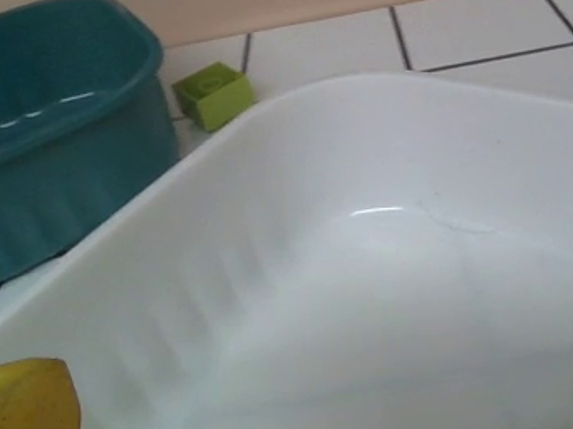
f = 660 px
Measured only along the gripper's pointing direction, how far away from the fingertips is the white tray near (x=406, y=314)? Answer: 12.0 centimeters
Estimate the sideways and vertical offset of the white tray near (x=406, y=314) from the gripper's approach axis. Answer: 0.7 centimeters right, 8.9 centimeters down
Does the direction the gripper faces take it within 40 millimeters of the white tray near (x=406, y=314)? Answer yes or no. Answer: no
